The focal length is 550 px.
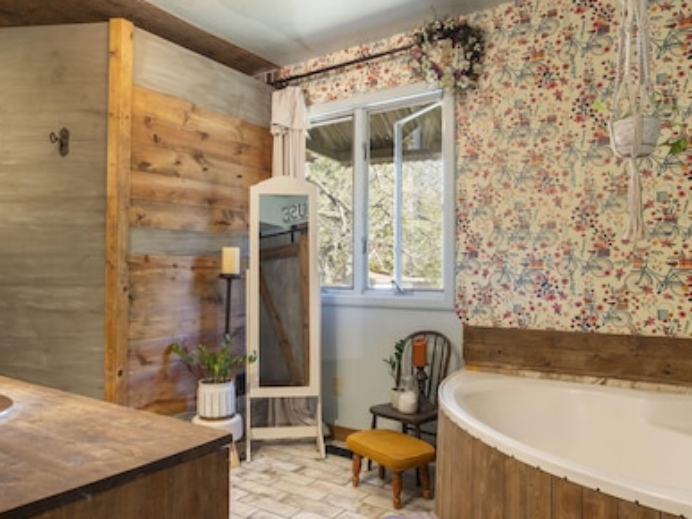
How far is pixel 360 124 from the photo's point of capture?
377 cm

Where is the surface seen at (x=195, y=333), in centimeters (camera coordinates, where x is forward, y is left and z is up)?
(346, 97, -48)

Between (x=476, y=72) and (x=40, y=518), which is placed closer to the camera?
(x=40, y=518)

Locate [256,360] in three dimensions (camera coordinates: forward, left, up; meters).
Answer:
(3.51, 0.58, -0.66)

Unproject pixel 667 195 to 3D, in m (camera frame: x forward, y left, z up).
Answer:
(2.71, -1.56, 0.30)

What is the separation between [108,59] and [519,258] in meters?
2.53

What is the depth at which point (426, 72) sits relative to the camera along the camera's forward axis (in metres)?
3.36

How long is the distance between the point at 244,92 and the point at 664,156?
263cm

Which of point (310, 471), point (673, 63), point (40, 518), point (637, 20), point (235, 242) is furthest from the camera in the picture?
point (235, 242)

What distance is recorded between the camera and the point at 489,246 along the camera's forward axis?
319 centimetres

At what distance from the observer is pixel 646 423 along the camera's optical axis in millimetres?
2504

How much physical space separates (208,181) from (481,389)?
84.3 inches

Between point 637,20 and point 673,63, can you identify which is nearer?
point 637,20

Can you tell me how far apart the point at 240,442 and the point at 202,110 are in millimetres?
2184

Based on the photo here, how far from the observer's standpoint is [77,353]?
9.71 ft

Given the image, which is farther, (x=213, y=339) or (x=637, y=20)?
(x=213, y=339)

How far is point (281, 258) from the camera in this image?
3.63 m

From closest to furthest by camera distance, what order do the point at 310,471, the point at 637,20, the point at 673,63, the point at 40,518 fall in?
the point at 40,518, the point at 637,20, the point at 673,63, the point at 310,471

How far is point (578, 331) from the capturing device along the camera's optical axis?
2.90 metres

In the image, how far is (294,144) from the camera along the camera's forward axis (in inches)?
156

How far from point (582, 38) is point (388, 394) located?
7.63ft

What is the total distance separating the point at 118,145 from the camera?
9.92ft

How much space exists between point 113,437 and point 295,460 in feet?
8.06
